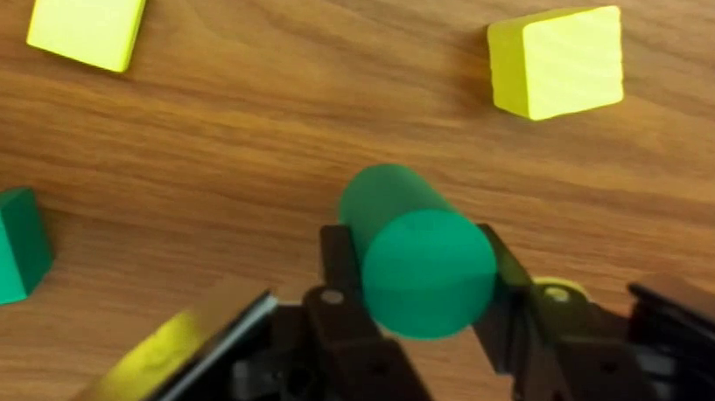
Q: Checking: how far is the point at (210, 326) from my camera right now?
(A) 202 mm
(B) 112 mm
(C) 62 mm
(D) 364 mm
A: B
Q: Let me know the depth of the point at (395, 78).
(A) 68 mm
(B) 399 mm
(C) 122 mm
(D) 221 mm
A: D
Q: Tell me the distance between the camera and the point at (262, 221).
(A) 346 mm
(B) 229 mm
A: B
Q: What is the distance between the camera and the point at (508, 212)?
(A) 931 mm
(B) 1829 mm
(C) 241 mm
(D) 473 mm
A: C
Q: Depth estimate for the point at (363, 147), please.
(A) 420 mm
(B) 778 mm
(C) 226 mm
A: C
